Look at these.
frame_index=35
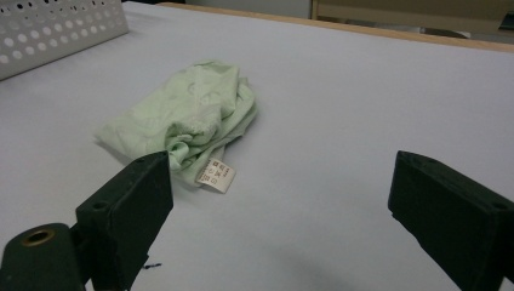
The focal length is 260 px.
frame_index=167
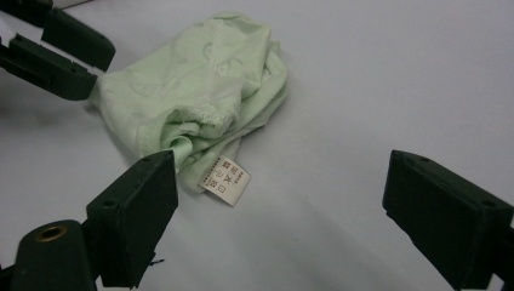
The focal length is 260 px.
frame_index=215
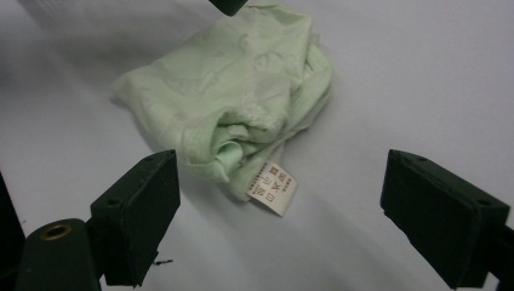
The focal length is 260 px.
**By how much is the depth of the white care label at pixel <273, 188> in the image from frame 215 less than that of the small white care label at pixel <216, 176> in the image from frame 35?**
5.6 centimeters.

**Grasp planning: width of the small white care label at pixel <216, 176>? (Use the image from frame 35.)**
2.2 centimeters.

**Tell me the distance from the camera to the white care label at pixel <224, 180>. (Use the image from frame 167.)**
13.7 centimeters.

